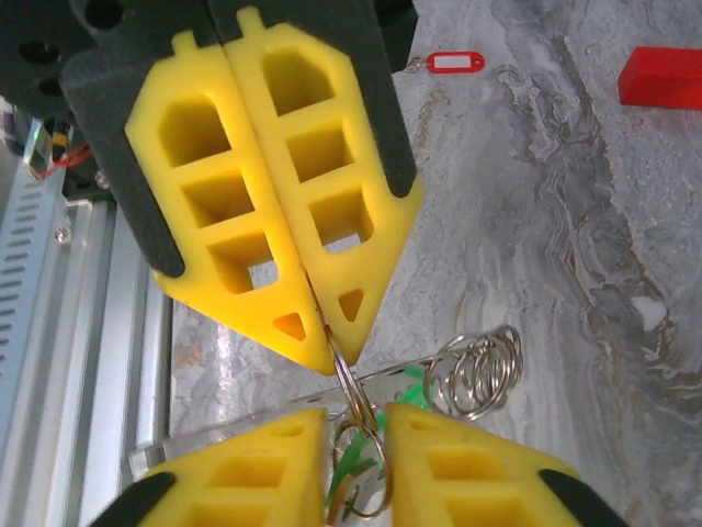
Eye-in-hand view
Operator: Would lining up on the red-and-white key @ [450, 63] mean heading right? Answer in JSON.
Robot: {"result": true}
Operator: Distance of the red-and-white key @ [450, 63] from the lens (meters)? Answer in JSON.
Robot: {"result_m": 0.362}
